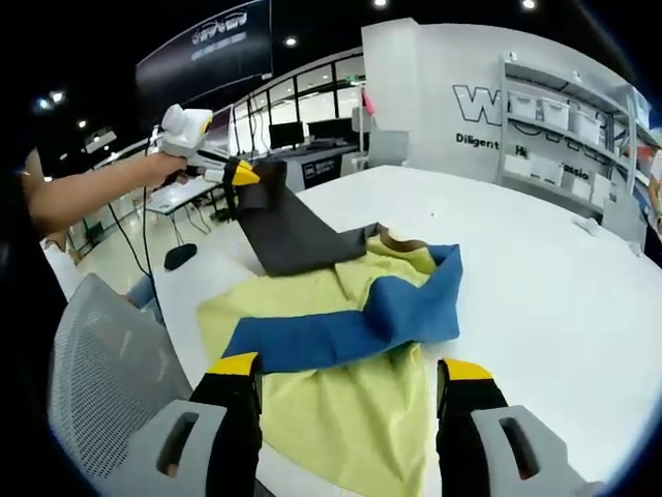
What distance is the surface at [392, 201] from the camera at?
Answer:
Approx. 61.8 cm
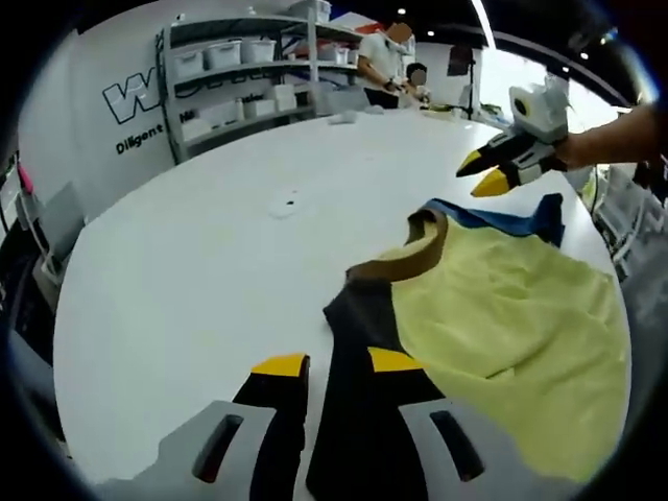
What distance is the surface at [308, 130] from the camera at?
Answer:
Approx. 70.0 cm
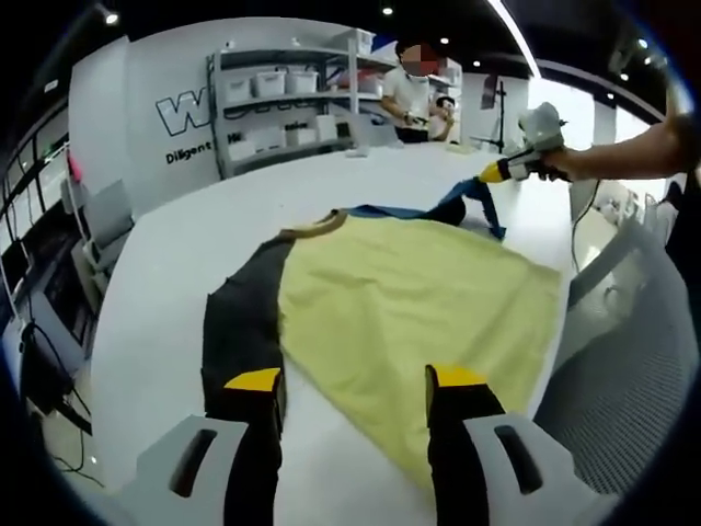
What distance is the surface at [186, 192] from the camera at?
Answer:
Approx. 193.6 cm
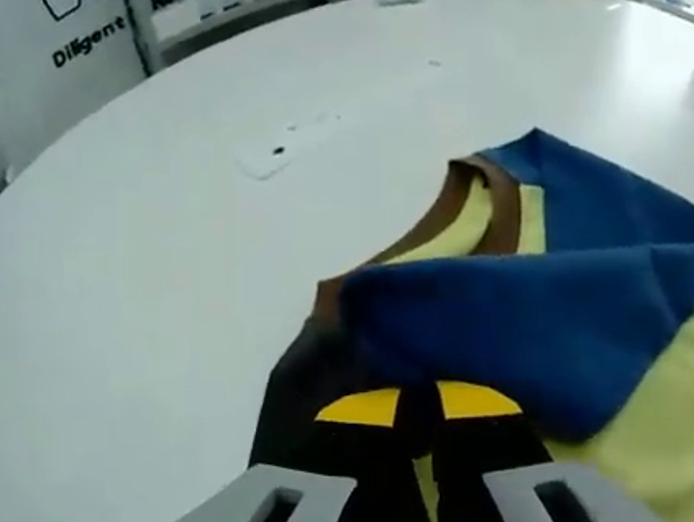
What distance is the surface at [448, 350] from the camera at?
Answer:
Approx. 10.9 cm
